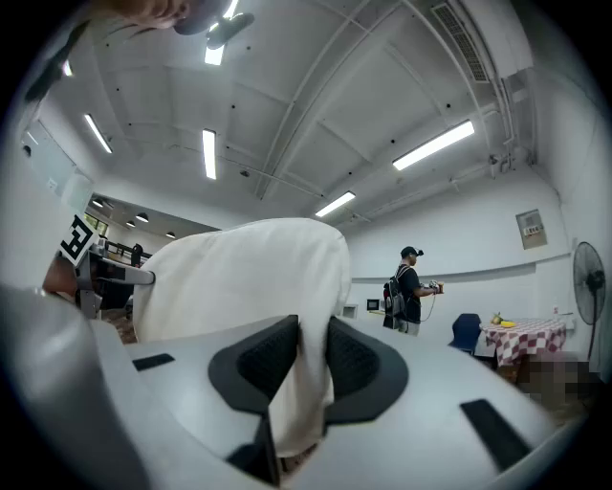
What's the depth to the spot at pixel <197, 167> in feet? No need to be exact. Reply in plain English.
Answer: By my estimate, the spot at pixel <197, 167> is 10 feet from the camera.
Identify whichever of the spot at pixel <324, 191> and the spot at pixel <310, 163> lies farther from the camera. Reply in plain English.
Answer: Measured from the camera, the farther of the spot at pixel <324, 191> and the spot at pixel <310, 163> is the spot at pixel <324, 191>.
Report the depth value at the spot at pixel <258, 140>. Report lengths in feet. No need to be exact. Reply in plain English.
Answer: Looking through the camera, the spot at pixel <258, 140> is about 8 feet away.
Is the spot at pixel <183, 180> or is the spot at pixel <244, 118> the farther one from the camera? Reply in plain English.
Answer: Comparing the spot at pixel <183, 180> with the spot at pixel <244, 118>, the object at greater depth is the spot at pixel <183, 180>.
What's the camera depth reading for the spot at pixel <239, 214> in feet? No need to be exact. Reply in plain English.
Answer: The estimated depth of the spot at pixel <239, 214> from the camera is 12 feet.
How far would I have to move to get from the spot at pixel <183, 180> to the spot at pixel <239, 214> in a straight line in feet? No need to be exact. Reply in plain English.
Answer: The spot at pixel <183, 180> and the spot at pixel <239, 214> sit about 6 feet from each other.
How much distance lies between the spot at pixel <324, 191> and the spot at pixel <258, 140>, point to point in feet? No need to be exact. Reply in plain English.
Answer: The spot at pixel <324, 191> and the spot at pixel <258, 140> sit about 6 feet from each other.
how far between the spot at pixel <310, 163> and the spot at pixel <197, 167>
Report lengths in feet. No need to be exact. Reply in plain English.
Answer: The straight-line distance between the spot at pixel <310, 163> and the spot at pixel <197, 167> is 10 feet.
